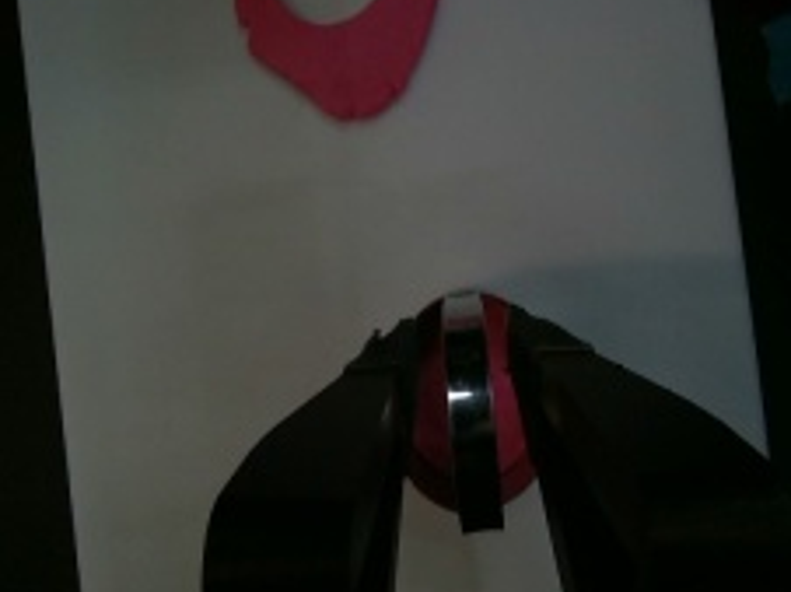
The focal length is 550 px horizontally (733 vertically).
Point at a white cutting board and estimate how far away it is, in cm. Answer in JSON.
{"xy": [218, 246], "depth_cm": 19.0}
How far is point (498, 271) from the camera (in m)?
0.186
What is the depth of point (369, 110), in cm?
18.6
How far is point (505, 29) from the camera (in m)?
0.185
